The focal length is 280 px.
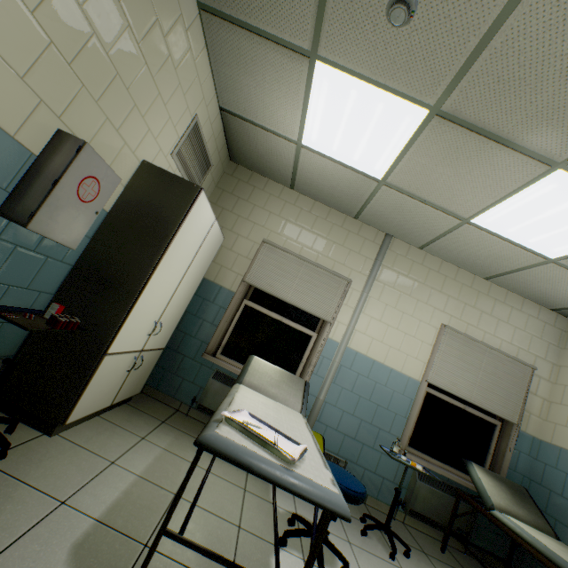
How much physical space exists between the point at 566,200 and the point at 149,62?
3401mm

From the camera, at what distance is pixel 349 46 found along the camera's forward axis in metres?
1.98

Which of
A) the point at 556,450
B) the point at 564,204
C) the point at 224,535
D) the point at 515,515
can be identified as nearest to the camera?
the point at 224,535

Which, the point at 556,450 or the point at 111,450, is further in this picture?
the point at 556,450

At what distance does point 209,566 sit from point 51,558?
78 cm

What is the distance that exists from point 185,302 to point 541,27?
3392 millimetres

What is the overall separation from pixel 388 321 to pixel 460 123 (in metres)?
2.42

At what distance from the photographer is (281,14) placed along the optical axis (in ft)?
6.51

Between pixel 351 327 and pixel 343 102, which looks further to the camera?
pixel 351 327

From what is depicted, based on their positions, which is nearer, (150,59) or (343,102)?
(150,59)

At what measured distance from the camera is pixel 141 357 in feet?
8.96

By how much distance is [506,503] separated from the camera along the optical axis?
294cm

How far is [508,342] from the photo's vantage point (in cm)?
388

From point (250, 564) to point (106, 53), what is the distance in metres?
3.20

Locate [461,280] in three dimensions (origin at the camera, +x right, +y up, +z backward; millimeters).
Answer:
(2499, 44, -4008)

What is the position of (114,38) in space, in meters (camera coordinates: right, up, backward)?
(-1.02, 1.48, -1.71)

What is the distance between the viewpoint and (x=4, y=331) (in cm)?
191

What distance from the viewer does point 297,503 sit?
267 cm

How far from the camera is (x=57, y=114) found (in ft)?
5.24

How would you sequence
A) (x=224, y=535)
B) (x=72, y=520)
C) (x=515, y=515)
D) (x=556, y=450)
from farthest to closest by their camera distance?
(x=556, y=450) → (x=515, y=515) → (x=224, y=535) → (x=72, y=520)

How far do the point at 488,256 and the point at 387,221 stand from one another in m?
1.27

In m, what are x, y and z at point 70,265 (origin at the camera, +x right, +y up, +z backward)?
(-1.65, 0.14, -2.19)

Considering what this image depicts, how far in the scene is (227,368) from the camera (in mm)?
3514
